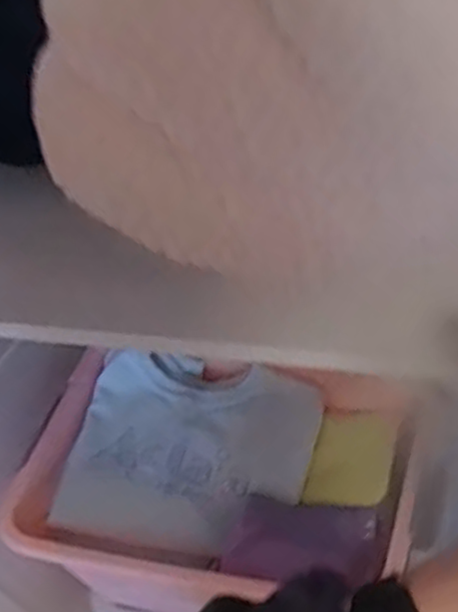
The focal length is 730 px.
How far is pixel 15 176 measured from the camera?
0.593 meters

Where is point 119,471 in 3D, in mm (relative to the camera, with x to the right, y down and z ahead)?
(-144, 220, 973)

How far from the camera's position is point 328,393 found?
0.993 meters

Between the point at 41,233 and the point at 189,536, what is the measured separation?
457 millimetres

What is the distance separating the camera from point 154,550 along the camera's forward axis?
0.904m

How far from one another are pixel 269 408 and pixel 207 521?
175 millimetres

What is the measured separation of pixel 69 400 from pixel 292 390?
0.300 metres

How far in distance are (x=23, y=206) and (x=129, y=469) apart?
1.522 feet

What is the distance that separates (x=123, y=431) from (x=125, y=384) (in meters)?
0.067

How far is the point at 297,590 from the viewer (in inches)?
13.91

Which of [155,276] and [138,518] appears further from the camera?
[138,518]

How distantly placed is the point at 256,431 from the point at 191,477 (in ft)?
0.345

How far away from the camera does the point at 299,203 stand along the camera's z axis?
15.2 cm

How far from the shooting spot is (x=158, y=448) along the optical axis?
956 millimetres

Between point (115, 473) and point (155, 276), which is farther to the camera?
point (115, 473)

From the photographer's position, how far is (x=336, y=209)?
0.156 meters

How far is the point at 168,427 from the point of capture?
977 mm

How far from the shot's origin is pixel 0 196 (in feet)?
1.979

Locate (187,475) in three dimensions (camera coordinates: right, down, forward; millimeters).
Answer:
(-55, 223, 950)

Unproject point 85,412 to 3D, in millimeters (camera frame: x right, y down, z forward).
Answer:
(-193, 151, 1028)

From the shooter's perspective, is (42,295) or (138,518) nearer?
(42,295)
